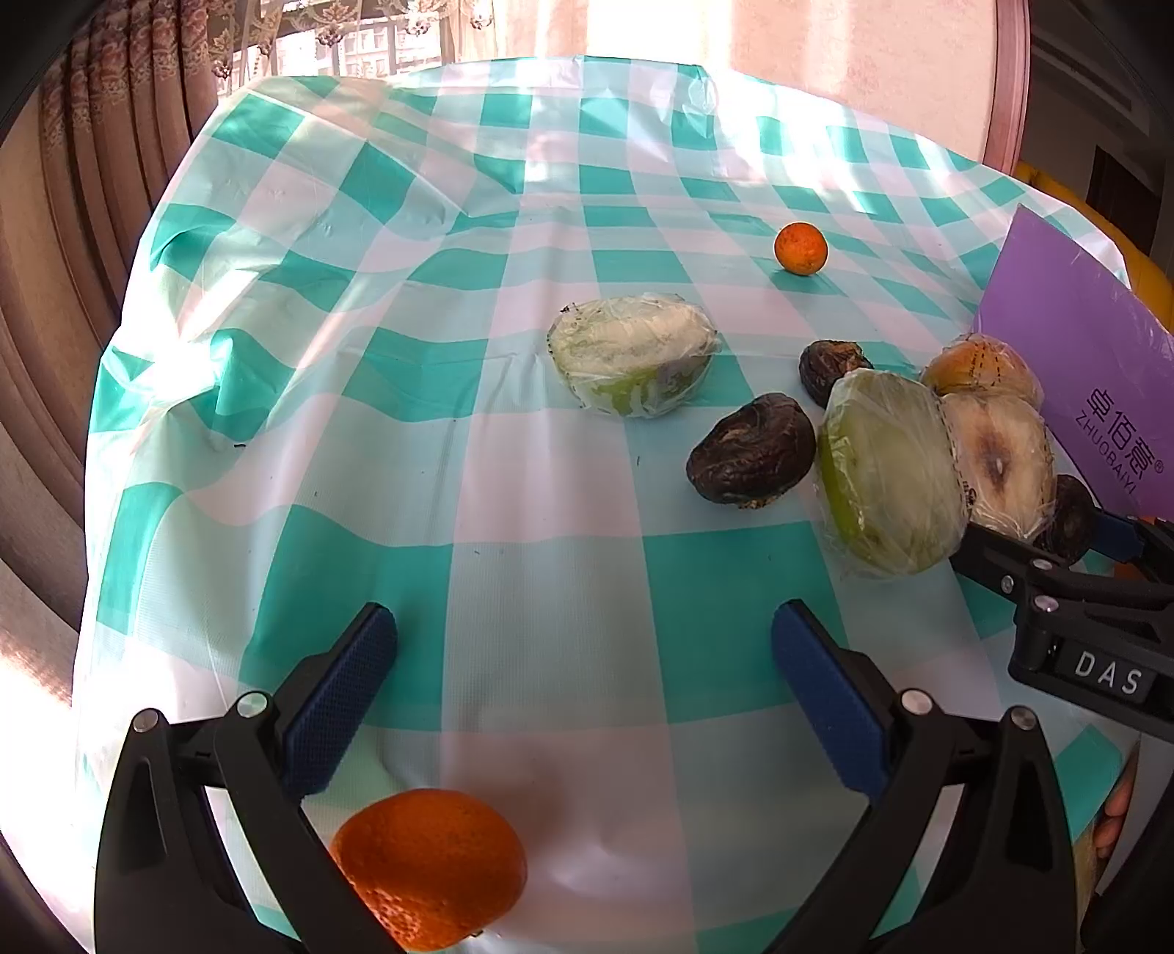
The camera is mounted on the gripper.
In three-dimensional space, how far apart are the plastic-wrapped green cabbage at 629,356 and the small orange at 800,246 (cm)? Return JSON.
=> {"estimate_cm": 20.4}
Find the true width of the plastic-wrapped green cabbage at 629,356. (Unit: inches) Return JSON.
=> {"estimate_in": 2.1}
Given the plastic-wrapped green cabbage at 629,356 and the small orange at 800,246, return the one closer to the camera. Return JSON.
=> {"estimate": "plastic-wrapped green cabbage"}
